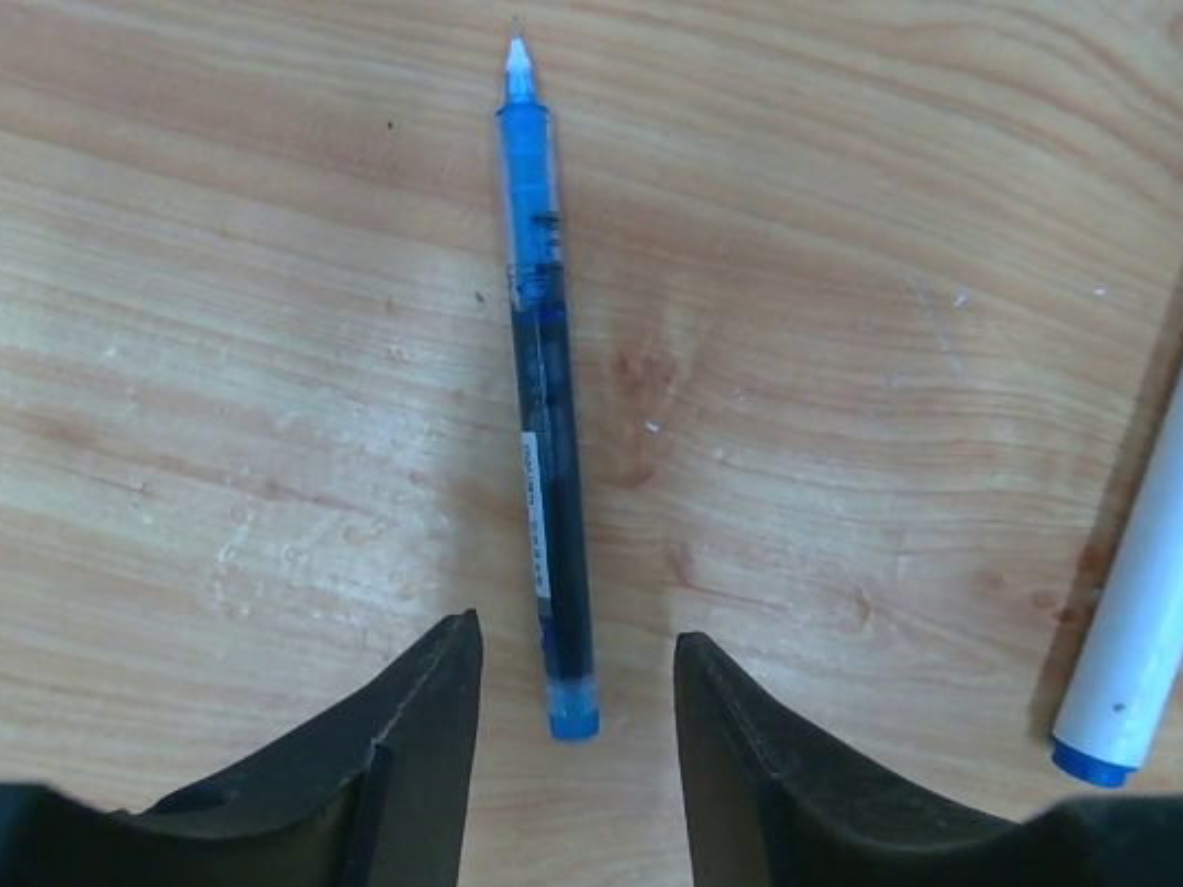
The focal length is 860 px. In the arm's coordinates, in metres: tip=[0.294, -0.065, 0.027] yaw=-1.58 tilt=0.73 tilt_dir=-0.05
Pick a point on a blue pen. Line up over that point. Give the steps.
Blue pen: pixel (527, 148)
Where the gripper would land: (572, 630)
Error right in the picture ~ -0.009 m
Error up in the picture ~ 0.083 m
Picture right, in the arm's axes = (cos(yaw), sin(yaw)) = (cos(-1.58), sin(-1.58)) = (-0.009, -1.000)
Picture up, in the arm's axes = (-sin(yaw), cos(yaw)) = (1.000, -0.009)
Move = error right * picture right + error up * picture up = -0.009 * (-0.009, -1.000) + 0.083 * (1.000, -0.009) = (0.083, 0.008) m
New position = tip + move = (0.294, -0.065) + (0.083, 0.008) = (0.377, -0.057) m
Distance to move = sqrt(0.083**2 + 0.008**2) = 0.083 m
Lined up before moving (within 0.02 m)? 0.083 >= 0.02, so no
